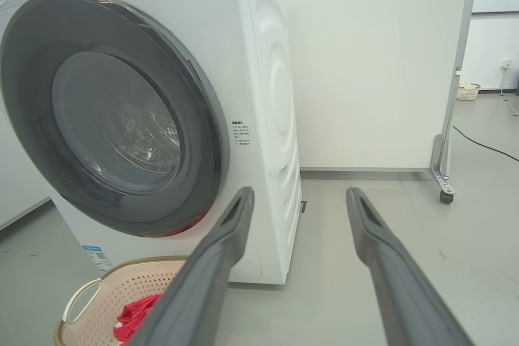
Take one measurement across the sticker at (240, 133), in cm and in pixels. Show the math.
Real size ≈ 4.1 cm
Opposite edges: (239, 121), (242, 145)
Apparent size = √((242 - 239)² + (145 - 121)²) = 24 px
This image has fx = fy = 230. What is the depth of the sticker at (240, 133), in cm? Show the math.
Distance = focal length × real size / apparent size = 230 × 4.1 / 24 = 39.3 cm
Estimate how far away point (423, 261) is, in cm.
64.1
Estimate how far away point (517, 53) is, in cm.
215.7
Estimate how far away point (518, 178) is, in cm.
94.1
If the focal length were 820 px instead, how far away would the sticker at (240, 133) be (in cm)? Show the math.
Distance = focal length × real size / apparent size = 820 × 4.1 / 24 = 140.1 cm
